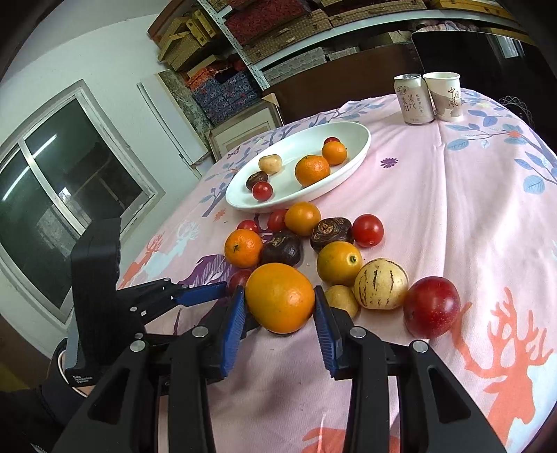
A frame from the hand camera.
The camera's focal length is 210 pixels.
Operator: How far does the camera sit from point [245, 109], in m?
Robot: 1.191 m
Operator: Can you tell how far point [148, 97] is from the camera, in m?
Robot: 1.068 m
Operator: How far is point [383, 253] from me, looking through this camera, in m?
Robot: 0.172 m
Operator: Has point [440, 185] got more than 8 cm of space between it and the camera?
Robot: yes
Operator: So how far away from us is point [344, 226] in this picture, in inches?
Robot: 7.6 in
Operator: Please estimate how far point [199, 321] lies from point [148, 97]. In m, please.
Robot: 1.618 m
